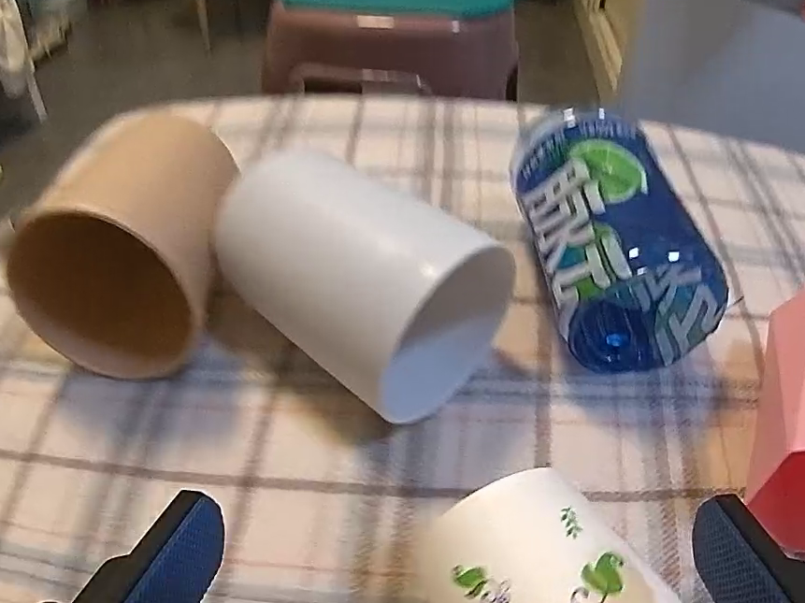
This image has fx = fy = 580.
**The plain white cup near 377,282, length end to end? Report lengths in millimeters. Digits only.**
117

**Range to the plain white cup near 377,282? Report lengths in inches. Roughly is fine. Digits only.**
7

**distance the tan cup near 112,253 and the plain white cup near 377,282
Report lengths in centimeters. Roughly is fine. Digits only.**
16

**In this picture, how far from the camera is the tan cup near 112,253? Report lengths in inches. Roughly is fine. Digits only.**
9

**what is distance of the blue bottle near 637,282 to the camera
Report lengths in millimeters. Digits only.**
188

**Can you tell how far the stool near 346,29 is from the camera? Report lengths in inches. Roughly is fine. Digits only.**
24

